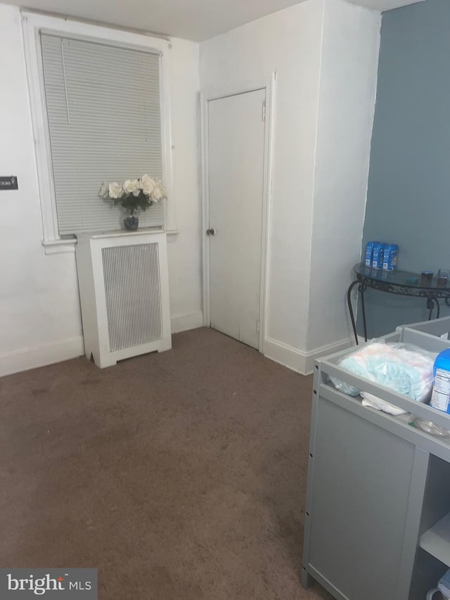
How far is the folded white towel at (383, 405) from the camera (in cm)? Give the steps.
Opposite edges: (361, 398), (406, 413)
Actual size ≈ 13.8 cm
Size in pixels = √((406 - 361)² + (413 - 398)²) = 47 px
Focal length ≈ 450 px
Depth = focal length · actual size / size in pixels = 450 · 13.8 / 47 = 132.1 cm
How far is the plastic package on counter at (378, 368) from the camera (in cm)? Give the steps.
Opposite edges: (329, 376), (431, 387)
Actual size ≈ 31.7 cm
Size in pixels = √((431 - 329)² + (387 - 376)²) = 103 px
Depth = focal length · actual size / size in pixels = 450 · 31.7 / 103 = 138.5 cm
